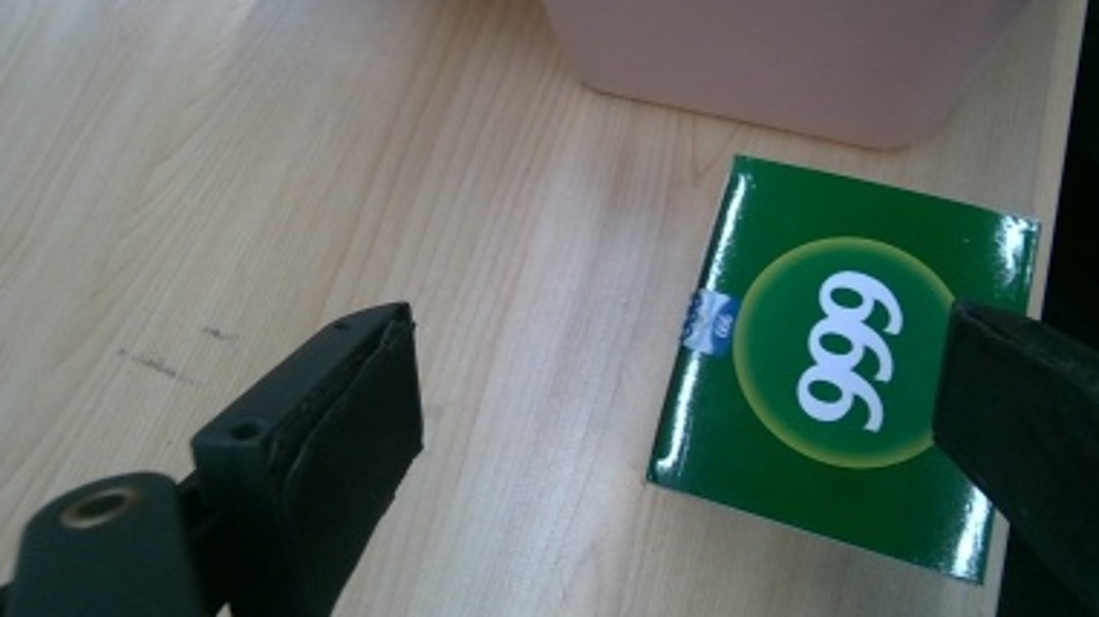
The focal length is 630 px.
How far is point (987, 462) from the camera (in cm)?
8.4
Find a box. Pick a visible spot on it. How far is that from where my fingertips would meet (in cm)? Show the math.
Where the fingertips would meet: pixel (665, 338), depth ≈ 11.4 cm
Box: pixel (843, 260), depth ≈ 14.9 cm
Ahead = object depth - fingertip depth = 14.9 - 11.4 = 3.5 cm
Right of the fingertips ≈ 4.6 cm
Down from the fingertips ≈ -1.6 cm
Distance = √(ahead² + right² + down²) = √(3.5² + 4.6² + (-1.6)²) = 6.0 cm
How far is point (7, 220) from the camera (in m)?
0.274
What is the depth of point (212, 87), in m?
0.278
